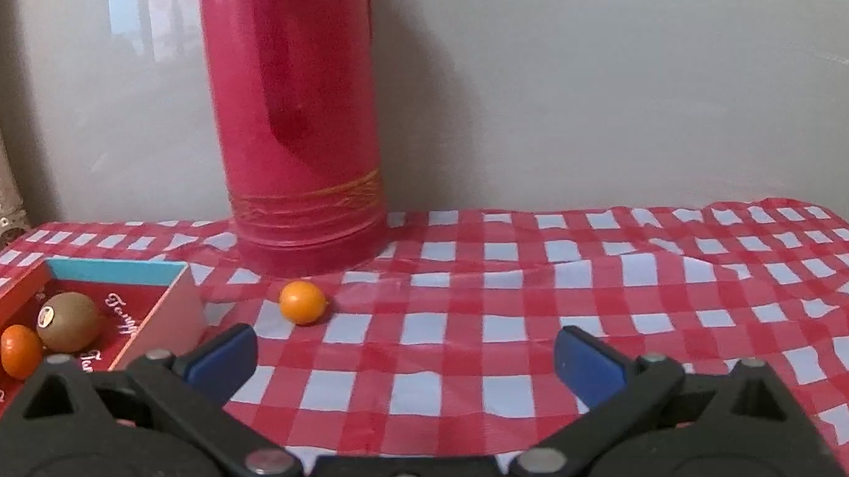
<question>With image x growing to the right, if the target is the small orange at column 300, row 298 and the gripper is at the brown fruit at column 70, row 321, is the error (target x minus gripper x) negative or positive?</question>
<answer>Positive</answer>
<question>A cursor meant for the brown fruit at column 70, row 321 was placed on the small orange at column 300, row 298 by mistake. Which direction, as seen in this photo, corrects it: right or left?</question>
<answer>Left</answer>
